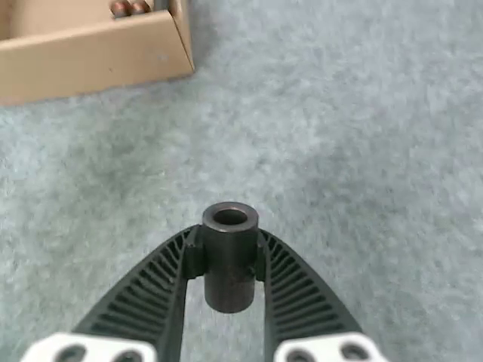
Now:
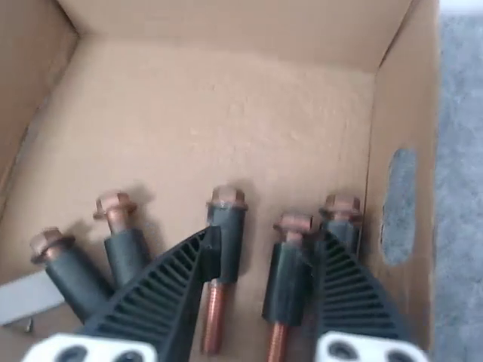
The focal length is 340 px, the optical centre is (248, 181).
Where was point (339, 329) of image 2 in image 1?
on the gripper
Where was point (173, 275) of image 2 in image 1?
on the gripper
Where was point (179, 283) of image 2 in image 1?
on the gripper
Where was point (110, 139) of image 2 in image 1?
[56, 16]
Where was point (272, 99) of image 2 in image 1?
out of view
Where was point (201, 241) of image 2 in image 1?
on the gripper
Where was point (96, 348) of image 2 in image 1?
on the gripper
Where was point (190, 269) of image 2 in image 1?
on the gripper
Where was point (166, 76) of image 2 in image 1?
out of view
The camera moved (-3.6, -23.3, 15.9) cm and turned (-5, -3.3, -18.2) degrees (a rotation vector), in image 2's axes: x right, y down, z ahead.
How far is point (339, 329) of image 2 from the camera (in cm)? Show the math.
In image 1: it moves with the camera, so can't triangulate
Estimated depth ~ 8.2 cm
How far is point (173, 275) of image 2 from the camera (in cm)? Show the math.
In image 1: it moves with the camera, so can't triangulate
Estimated depth ~ 10.2 cm
